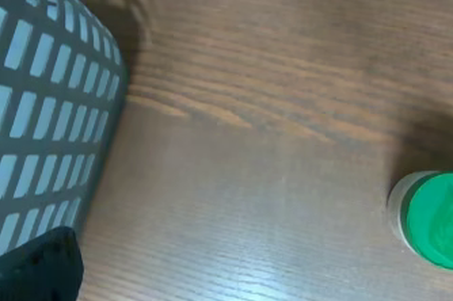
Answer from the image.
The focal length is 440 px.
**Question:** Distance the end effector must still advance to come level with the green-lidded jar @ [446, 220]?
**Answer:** Approximately 163 millimeters.

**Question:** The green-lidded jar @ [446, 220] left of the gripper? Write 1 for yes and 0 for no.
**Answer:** 0

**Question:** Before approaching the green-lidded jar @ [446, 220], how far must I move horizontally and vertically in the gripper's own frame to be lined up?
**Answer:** 111 millimeters to the right, 135 millimeters down.

